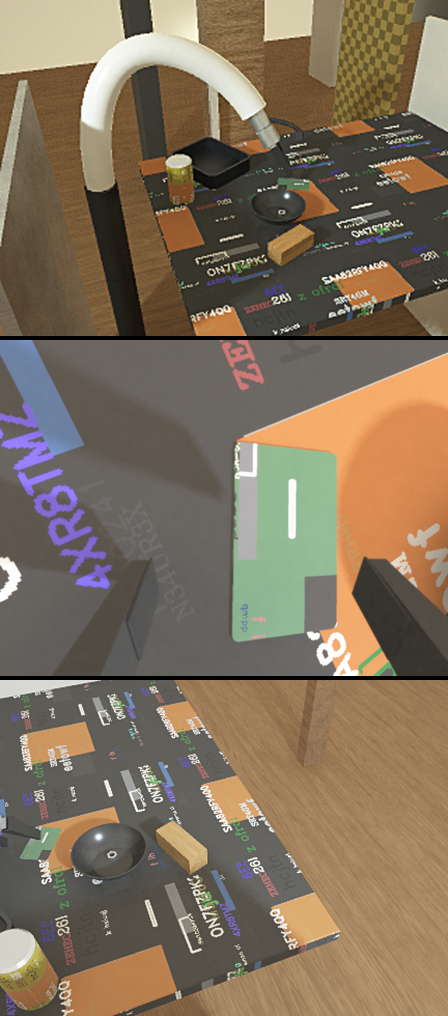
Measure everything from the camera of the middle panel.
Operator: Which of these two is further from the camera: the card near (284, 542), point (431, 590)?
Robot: point (431, 590)
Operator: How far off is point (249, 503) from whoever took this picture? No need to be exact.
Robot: approximately 11cm
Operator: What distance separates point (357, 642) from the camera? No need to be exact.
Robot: approximately 13cm
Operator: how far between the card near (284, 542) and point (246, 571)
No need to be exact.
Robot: approximately 2cm
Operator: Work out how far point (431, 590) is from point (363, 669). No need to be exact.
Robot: approximately 6cm
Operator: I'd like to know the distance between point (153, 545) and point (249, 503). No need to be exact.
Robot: approximately 4cm
